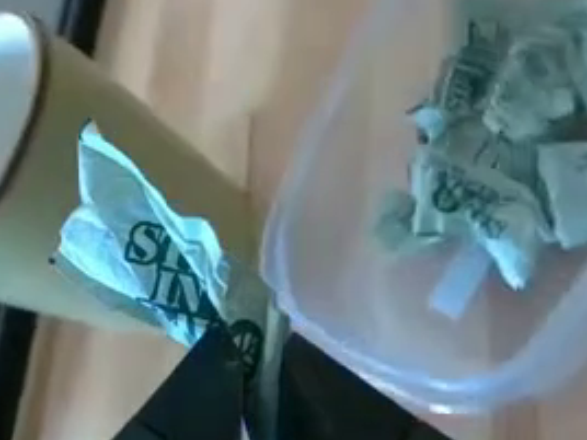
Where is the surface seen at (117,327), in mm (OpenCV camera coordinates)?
(-74, 45, 288)

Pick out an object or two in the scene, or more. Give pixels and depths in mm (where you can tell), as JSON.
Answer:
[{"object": "clear bin", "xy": [513, 165]}, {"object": "green-and-white packet", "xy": [145, 252], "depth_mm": 107}]

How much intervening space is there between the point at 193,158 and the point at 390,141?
72 mm

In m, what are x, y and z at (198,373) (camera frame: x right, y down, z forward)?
(-0.012, 0.019, 0.087)

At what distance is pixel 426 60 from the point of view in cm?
27.2

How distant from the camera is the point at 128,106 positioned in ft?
0.774

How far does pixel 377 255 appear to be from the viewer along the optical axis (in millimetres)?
248

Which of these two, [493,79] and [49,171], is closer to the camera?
[49,171]

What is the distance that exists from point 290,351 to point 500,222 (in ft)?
0.406

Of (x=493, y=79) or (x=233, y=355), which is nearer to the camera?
(x=233, y=355)

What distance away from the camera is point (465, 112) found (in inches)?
8.76

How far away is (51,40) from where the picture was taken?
210 millimetres

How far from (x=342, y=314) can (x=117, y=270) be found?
0.140m

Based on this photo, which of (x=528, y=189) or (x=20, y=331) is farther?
(x=20, y=331)

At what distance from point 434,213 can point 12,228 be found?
0.124 meters

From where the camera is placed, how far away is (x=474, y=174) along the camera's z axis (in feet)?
0.703

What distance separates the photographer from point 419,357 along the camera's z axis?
22.6 cm

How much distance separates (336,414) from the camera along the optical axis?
77 millimetres
